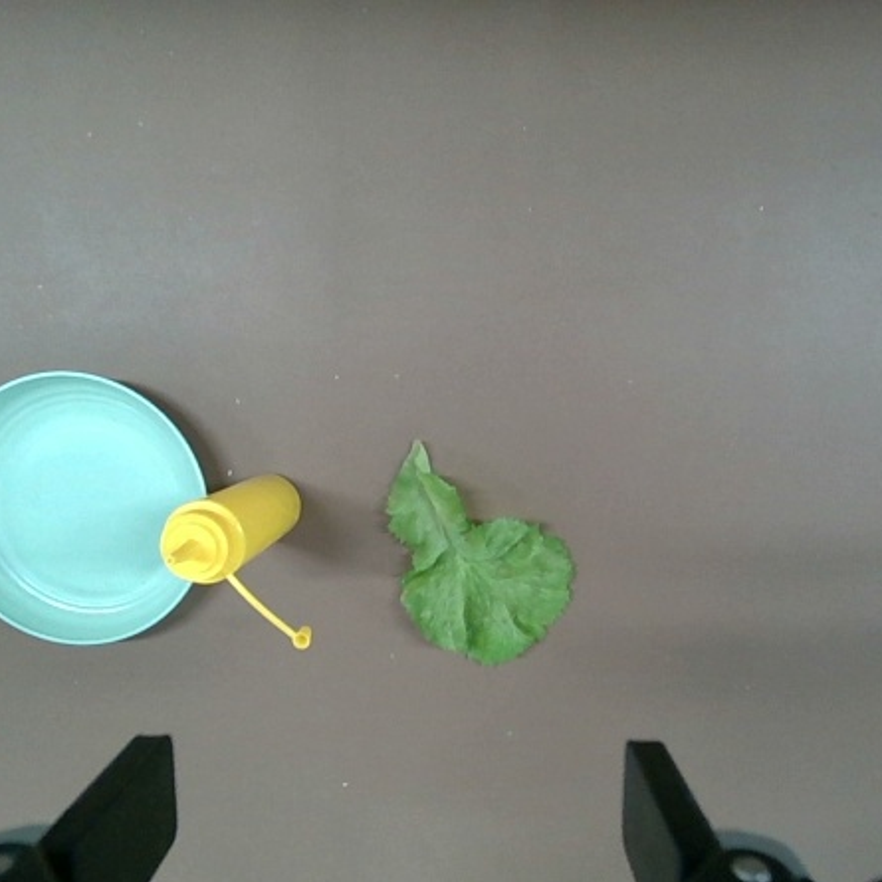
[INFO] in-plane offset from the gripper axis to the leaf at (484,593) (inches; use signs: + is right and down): 1.4, 2.7
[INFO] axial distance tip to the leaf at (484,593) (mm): 389
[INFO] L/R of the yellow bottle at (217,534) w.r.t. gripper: left
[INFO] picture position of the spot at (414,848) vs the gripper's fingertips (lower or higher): lower
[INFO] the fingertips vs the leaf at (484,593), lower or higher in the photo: lower
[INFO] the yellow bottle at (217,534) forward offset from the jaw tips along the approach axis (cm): 25.4
